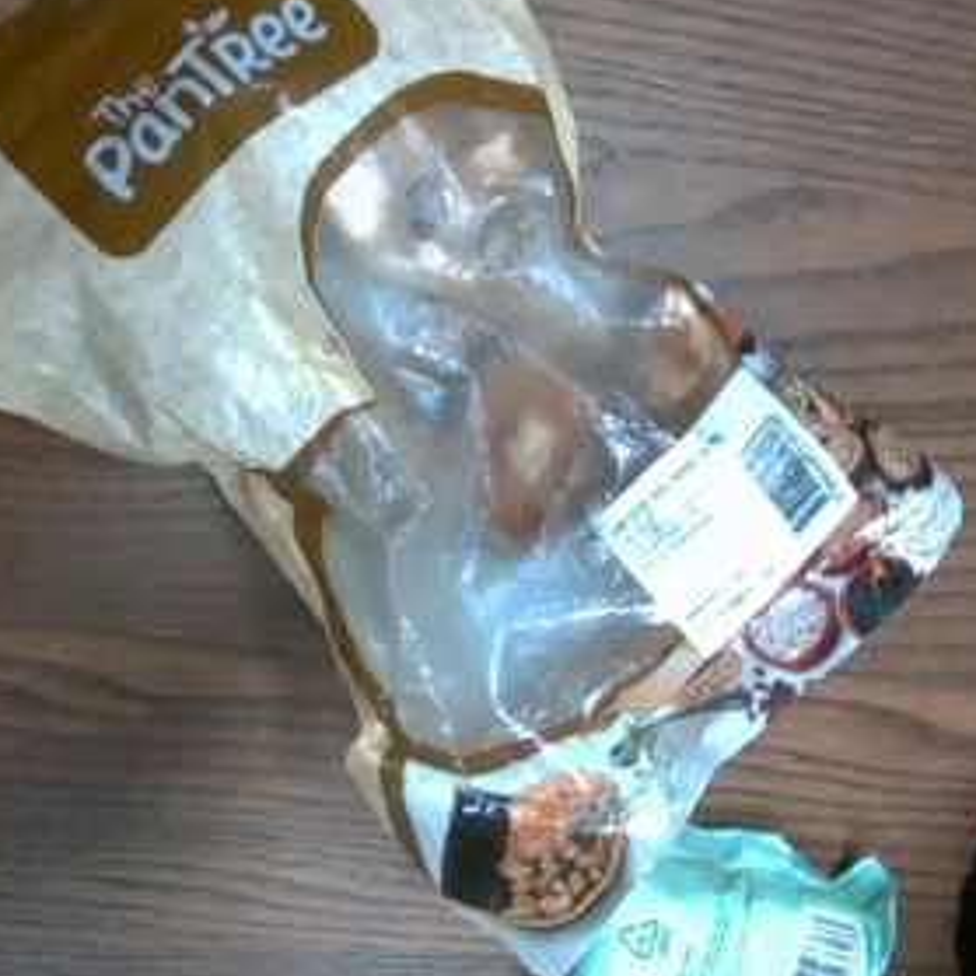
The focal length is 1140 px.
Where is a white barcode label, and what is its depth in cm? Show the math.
Pixel: (711, 529)
Edges: (652, 592), (805, 434)
Apparent span = sqrt((805 - 652)^2 + (592 - 434)^2) = 220 px
True span: about 4.6 cm
Depth = focal length * true span / apparent span = 1140 * 4.6 / 220 = 23.8 cm
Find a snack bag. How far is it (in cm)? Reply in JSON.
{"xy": [190, 232], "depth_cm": 19.9}
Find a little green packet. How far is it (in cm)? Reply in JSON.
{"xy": [729, 974], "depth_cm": 25.8}
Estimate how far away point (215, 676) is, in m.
0.255
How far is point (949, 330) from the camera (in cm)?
27.9
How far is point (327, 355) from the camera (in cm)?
20.7
